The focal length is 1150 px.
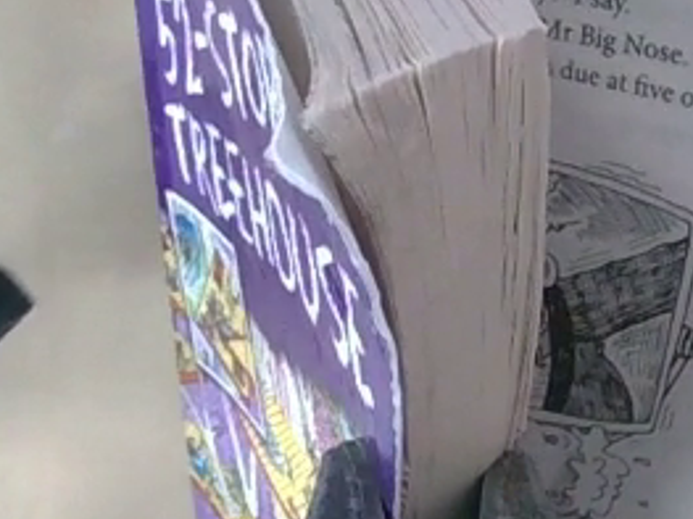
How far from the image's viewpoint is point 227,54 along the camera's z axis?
0.153 meters

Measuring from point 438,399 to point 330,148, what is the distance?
0.096 ft

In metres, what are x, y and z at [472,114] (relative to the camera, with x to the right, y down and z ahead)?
(0.014, -0.016, 0.126)

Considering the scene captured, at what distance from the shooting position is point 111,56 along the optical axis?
416mm

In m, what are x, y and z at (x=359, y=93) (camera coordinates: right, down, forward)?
(0.002, -0.017, 0.120)

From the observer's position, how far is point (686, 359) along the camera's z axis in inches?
8.48

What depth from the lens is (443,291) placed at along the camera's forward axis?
0.125 metres

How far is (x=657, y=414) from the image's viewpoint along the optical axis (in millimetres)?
219

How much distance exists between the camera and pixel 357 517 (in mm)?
113

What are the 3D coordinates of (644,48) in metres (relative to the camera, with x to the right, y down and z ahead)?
(0.053, -0.037, 0.202)

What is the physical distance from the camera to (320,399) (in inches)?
5.72

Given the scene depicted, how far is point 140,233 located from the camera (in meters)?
0.412

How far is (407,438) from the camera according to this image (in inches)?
4.82
